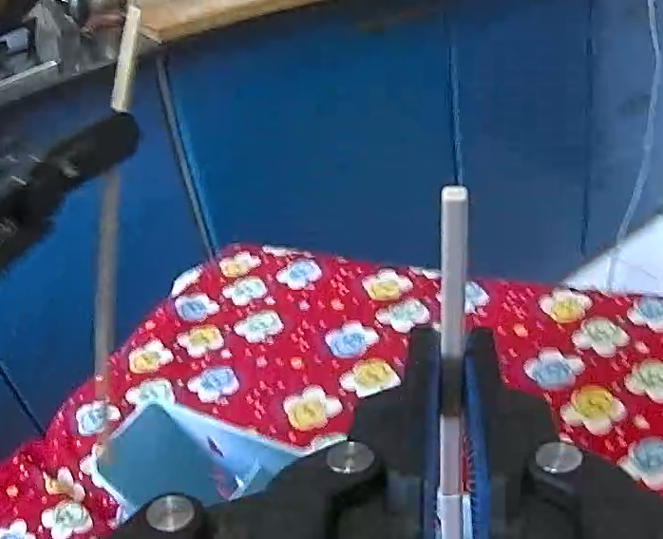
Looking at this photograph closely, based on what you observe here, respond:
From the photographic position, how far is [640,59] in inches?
45.44

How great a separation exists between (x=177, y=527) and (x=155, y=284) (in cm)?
81.0

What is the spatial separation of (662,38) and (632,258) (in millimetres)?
583

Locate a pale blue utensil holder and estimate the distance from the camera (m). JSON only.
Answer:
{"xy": [161, 455], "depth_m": 0.297}

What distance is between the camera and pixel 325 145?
87.8 centimetres

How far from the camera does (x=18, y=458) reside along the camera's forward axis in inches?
16.15

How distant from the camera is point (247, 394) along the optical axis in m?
0.442

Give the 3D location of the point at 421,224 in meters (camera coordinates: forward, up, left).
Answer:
(1.044, 0.080, -0.162)

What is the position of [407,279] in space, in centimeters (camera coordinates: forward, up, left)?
(52.0, -1.0, -6.8)

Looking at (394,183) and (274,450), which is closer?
(274,450)

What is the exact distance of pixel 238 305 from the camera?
536 millimetres

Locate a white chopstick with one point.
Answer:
[452, 241]

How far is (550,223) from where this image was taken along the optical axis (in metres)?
1.240

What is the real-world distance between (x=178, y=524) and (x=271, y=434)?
1.121 ft

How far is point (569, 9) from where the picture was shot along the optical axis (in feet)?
3.249

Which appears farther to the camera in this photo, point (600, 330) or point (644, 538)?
point (600, 330)

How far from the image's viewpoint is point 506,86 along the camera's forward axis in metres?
0.999

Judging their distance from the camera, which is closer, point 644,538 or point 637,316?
point 644,538

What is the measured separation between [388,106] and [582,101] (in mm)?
504
